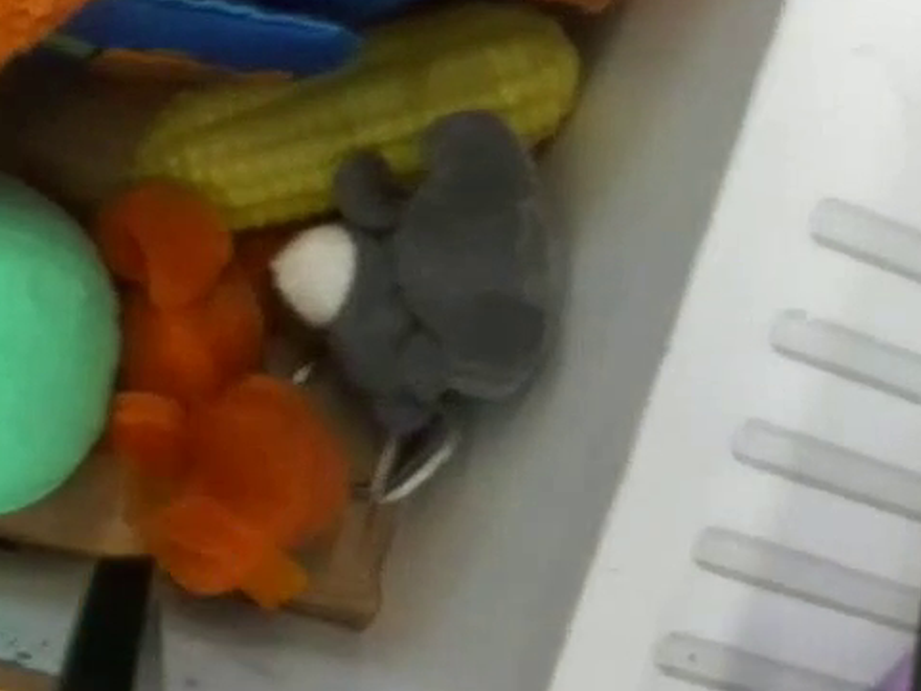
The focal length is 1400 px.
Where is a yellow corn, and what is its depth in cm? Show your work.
Position in the image: (251, 142)
Edges: (175, 181), (570, 47)
Apparent size = sqrt((570 - 175)^2 + (181 - 47)^2) = 417 px
Actual size: about 7.6 cm
Distance from the camera = focal length * actual size / apparent size = 1400 * 7.6 / 417 = 25.5 cm
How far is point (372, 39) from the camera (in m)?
0.257
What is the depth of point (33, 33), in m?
0.187
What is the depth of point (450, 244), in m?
0.228
